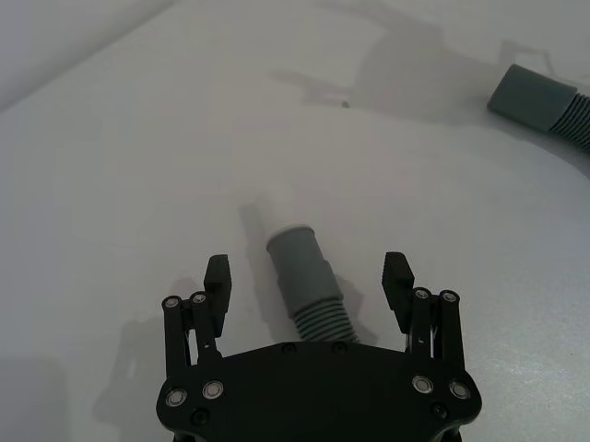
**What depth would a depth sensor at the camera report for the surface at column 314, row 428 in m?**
0.082 meters

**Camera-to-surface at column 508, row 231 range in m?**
0.198 meters

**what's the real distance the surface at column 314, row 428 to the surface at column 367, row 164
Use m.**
0.167 meters

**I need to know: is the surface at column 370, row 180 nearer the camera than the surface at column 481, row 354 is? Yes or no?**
no

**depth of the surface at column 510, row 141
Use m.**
0.227 meters

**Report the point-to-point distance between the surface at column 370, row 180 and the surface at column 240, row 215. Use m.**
0.079 meters

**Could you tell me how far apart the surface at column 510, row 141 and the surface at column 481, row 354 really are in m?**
0.137 meters

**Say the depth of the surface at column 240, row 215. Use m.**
0.206 meters

